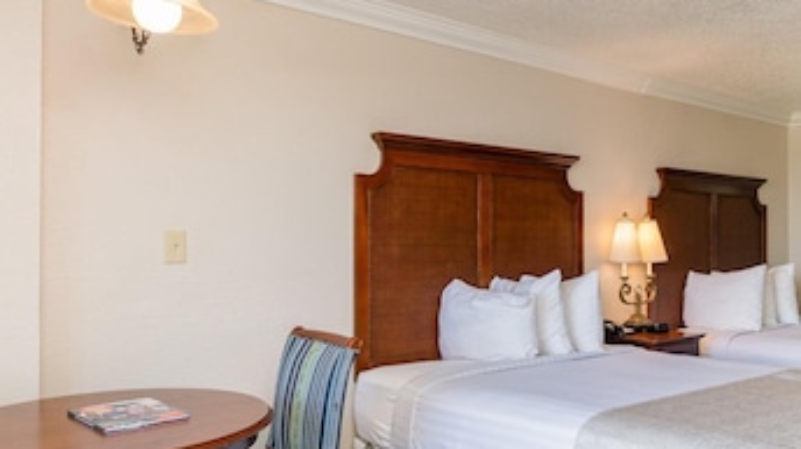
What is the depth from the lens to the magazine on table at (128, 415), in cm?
209.6
